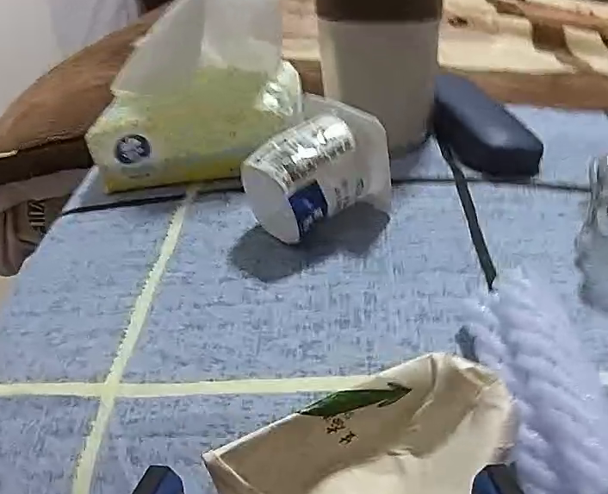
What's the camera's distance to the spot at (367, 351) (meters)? 0.209 m
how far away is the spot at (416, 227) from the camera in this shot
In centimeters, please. 27.7 cm
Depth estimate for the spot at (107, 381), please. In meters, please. 0.205 m
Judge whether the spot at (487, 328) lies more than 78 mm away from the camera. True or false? True
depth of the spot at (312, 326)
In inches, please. 8.8 in
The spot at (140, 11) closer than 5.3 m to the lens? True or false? True
